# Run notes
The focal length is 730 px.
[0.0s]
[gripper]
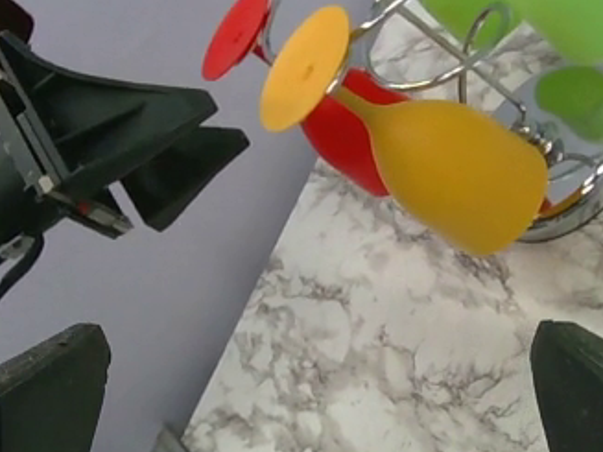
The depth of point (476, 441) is 19.5 in.
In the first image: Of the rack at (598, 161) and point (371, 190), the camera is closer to the rack at (598, 161).
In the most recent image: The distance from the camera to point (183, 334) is 33.7 in.
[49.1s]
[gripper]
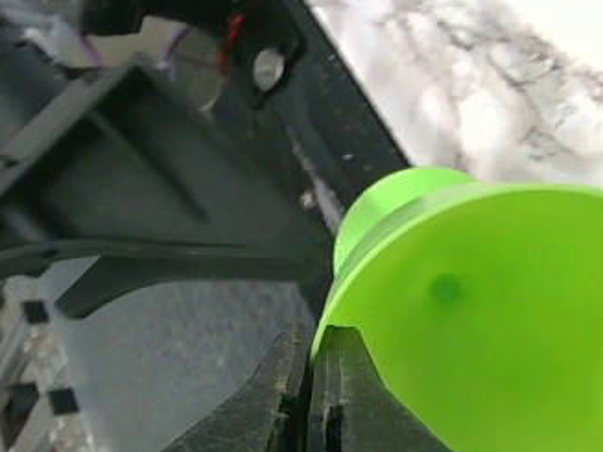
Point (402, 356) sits 7.4 in from the camera.
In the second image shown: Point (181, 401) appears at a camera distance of 24.3 in.
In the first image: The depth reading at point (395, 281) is 25.2 in.
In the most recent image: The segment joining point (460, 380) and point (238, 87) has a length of 15.8 in.
